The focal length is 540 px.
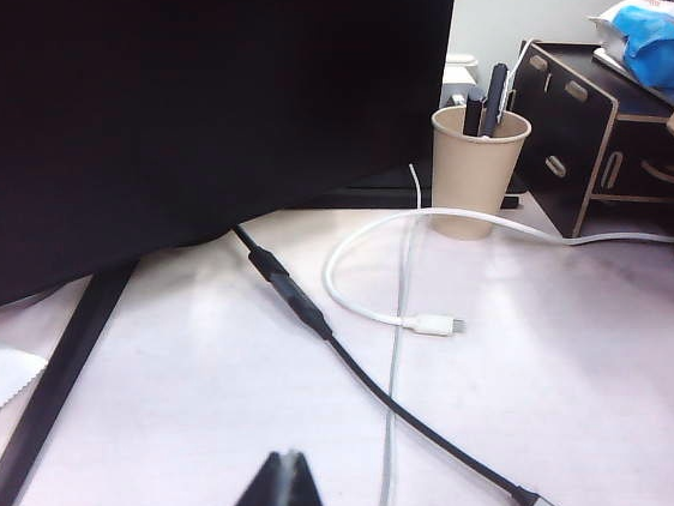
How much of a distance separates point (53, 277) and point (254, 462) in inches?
5.90

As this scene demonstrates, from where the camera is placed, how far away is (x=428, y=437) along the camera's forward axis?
28.0 centimetres

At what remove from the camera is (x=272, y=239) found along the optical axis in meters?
0.443

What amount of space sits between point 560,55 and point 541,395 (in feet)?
1.119

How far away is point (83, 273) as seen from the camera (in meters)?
0.315

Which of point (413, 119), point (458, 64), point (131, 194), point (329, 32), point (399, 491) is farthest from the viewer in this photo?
point (458, 64)

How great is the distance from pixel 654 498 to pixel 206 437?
0.721 feet

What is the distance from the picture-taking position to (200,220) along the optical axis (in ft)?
1.140

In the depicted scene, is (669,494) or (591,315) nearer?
(669,494)

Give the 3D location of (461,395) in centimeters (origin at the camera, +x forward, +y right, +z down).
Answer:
(30.9, 7.1, 8.1)

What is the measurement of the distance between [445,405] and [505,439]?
3.5 cm

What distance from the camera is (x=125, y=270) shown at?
1.286 feet

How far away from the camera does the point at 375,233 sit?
45.7cm

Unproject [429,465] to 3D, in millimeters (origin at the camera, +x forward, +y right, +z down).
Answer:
(270, 46, 105)

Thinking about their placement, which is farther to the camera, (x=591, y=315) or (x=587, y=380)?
(x=591, y=315)

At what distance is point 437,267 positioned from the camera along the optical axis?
41.6 cm

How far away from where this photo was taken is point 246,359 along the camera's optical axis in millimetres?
327

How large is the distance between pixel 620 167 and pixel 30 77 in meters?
0.390

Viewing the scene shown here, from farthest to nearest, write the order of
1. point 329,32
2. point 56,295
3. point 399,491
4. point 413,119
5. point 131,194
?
1. point 413,119
2. point 56,295
3. point 329,32
4. point 131,194
5. point 399,491

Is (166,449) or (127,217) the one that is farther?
(127,217)

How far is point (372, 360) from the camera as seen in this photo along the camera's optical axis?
1.084 ft

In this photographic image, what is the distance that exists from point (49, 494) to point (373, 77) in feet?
1.013

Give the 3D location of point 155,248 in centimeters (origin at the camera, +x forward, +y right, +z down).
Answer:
(33.9, -11.3, -0.3)
